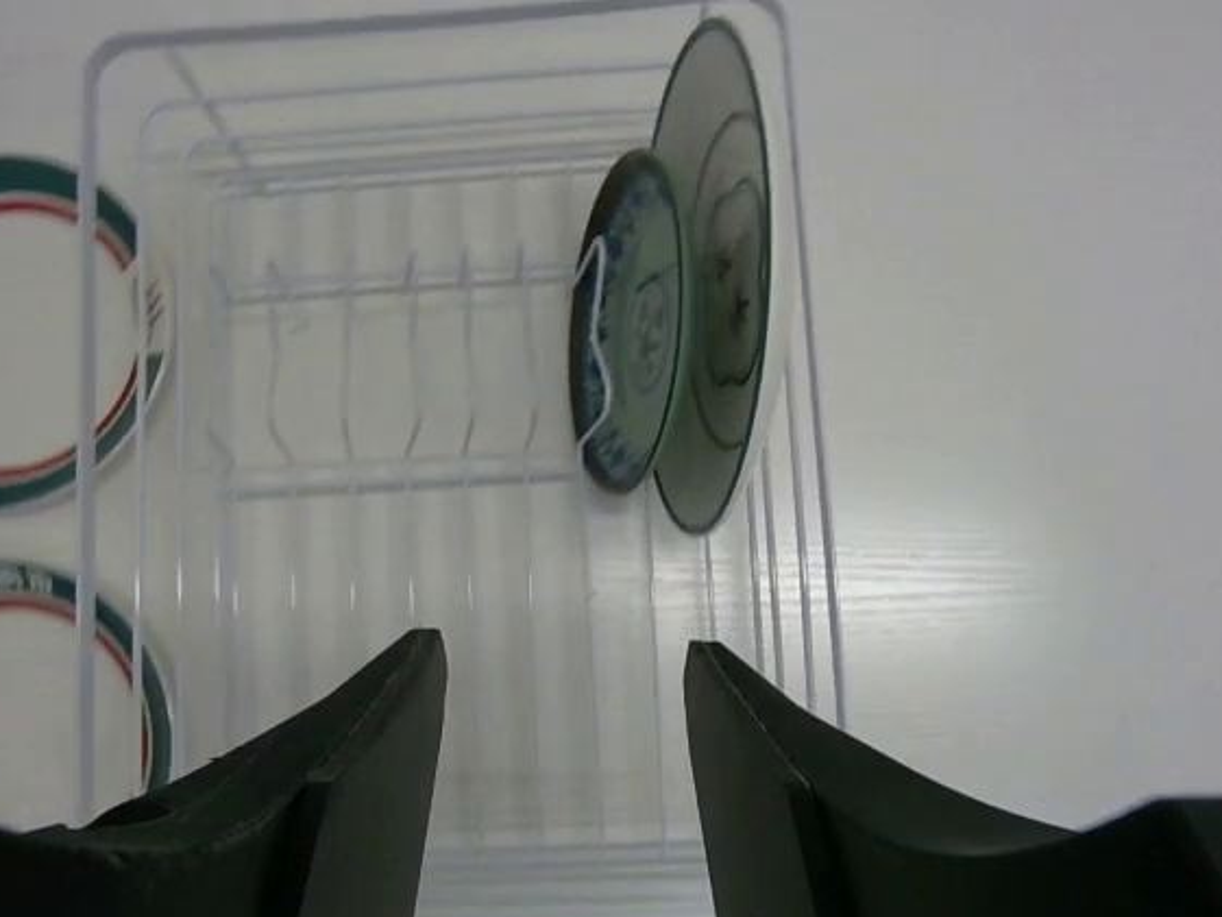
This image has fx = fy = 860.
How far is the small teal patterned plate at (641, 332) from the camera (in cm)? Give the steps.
True size ≈ 14.6 cm
Edge pixels: (616, 491), (647, 151)
Size in the image = √((647 − 616)² + (491 − 151)²) = 341 px
Depth = focal length × true size ÷ size in the image = 860 × 14.6 ÷ 341 = 36.8 cm
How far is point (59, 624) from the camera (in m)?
0.46
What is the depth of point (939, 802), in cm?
7.8
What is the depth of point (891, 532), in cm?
44.7
